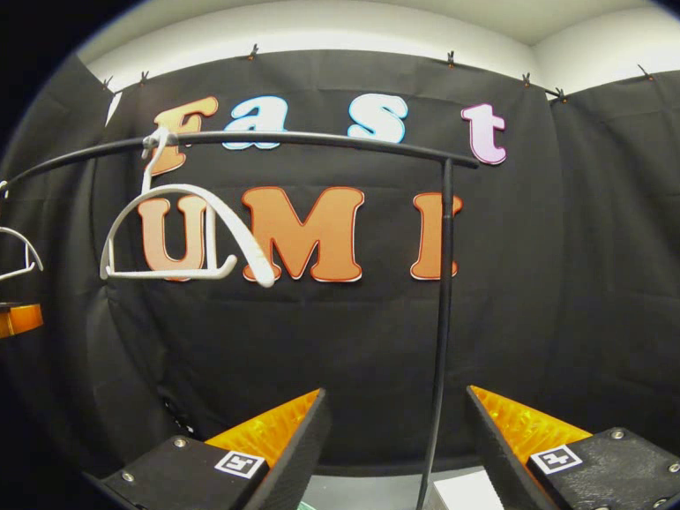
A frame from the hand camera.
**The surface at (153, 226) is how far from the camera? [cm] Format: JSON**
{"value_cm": 86.7}

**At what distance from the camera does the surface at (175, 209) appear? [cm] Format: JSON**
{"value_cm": 87.5}

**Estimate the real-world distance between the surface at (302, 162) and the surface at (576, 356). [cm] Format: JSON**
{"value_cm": 130.9}

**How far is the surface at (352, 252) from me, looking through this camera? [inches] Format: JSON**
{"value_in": 34.3}

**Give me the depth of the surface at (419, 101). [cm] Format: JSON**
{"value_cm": 83.3}

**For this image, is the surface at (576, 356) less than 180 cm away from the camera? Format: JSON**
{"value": true}

